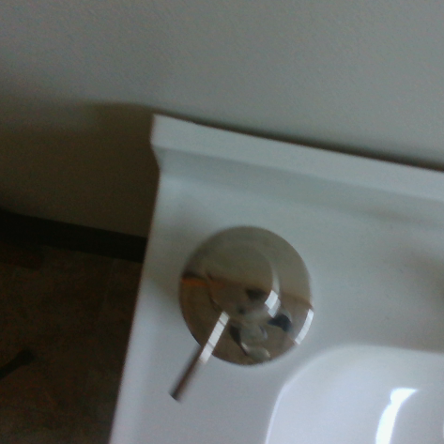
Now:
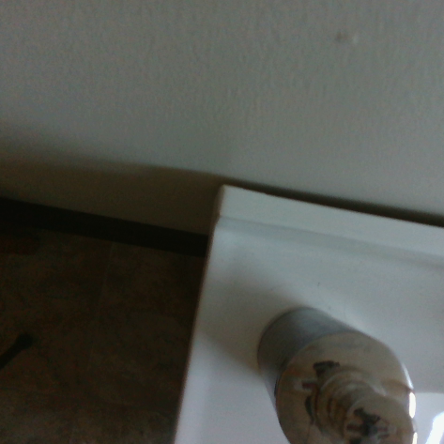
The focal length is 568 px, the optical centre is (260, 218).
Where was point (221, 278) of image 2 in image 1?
[165, 224]
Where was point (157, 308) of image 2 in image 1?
hidden
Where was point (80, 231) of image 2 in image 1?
[83, 248]
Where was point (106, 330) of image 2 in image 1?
[105, 348]
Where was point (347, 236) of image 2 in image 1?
[274, 168]
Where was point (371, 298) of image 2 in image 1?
[312, 247]
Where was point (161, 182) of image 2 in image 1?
[119, 143]
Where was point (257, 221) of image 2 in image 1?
[187, 153]
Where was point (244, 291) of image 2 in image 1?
[187, 237]
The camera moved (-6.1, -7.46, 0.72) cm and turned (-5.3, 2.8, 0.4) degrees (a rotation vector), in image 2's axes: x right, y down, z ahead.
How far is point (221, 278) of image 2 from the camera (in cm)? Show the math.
In image 1: (165, 224)
Lens distortion: small
With the camera's turn undone = (165, 224) rotated by (5.3, -2.8, -0.4) degrees = (136, 172)
Disparity in y = 172 - 278 = -106 px
Pixels from centre = 172 - 218 = -46 px
Depth = (focal length * move down - pixels from centre * move ahead) / disparity = (568 * (-7.46) - (-46) * 0.72) / (-106) = (-4237.28 - (-33.12)) / (-106) = -4204.16 / (-106) = 39.7 cm
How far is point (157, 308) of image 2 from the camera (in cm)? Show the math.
In image 1: hidden, so can't triangulate
Estimated depth: about 123.9 cm
